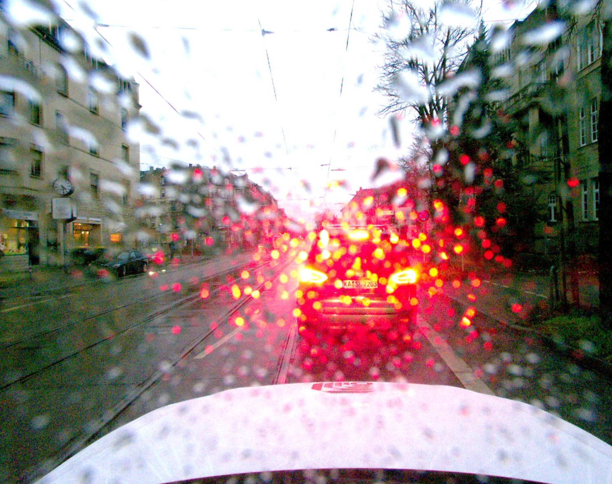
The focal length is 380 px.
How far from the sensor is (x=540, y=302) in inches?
325

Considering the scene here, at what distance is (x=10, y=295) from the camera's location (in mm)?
14408

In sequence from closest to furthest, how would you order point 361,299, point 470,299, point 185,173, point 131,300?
1. point 361,299
2. point 470,299
3. point 131,300
4. point 185,173

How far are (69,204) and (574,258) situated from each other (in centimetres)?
2273

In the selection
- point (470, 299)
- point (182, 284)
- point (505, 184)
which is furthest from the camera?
point (505, 184)

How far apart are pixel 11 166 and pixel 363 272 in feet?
81.0

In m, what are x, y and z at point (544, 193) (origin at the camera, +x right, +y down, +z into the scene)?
(13.66, -2.72, 20.36)

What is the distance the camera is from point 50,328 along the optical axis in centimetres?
769

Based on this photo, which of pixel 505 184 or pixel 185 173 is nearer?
pixel 505 184

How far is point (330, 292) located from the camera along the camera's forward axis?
5.22 m

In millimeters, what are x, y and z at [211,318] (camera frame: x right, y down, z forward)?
(-1844, 1503, 7776)

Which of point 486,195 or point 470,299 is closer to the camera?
point 470,299

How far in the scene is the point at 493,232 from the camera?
16107 millimetres

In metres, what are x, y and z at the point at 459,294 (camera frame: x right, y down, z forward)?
(4.48, 1.48, 10.50)

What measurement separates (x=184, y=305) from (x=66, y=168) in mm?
24120

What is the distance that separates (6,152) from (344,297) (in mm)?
24813

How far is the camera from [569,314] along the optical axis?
20.0 ft

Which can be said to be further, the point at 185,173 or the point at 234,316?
the point at 185,173

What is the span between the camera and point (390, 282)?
521 cm

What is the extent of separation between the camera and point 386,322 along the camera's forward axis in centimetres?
518

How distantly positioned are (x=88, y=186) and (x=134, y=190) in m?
7.63

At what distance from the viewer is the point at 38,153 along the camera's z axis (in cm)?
2418

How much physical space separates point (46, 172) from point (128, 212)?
495 inches
